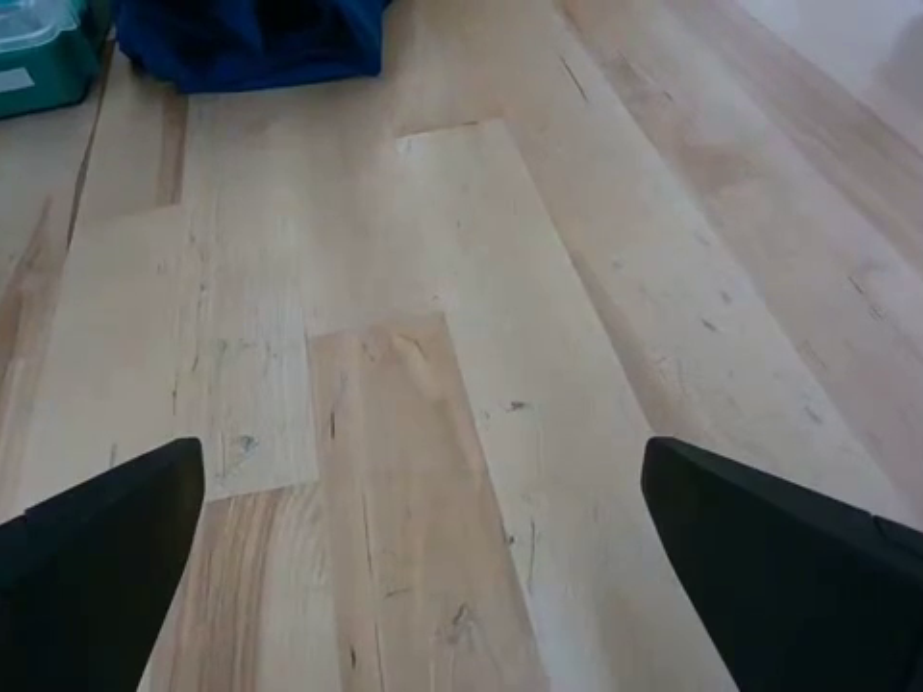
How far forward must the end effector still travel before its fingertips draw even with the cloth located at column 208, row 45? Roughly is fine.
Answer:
21 cm
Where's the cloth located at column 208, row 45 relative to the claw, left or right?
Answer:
left
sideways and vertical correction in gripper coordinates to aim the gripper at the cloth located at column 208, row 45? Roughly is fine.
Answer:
left by 8 cm, up by 9 cm
